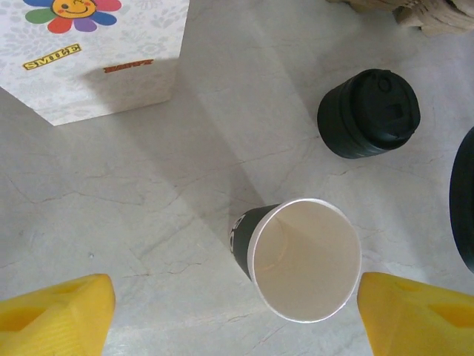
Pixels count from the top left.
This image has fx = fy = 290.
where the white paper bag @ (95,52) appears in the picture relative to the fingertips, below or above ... Above.
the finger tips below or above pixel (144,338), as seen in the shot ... Above.
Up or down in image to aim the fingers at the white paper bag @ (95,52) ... Up.
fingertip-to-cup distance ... 0.198 meters.
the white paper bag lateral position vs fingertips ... 0.082 meters to the left.
